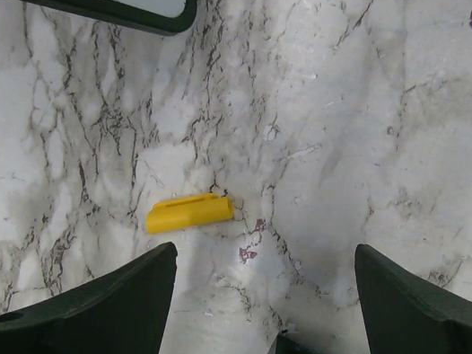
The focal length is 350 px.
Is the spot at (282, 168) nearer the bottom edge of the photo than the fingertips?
no

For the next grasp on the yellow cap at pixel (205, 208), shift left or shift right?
left

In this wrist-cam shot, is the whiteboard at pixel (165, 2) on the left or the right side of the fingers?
left

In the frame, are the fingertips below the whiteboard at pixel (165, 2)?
yes

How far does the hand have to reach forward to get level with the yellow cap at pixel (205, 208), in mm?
26 mm

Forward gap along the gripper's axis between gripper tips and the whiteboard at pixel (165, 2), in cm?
6.0 cm

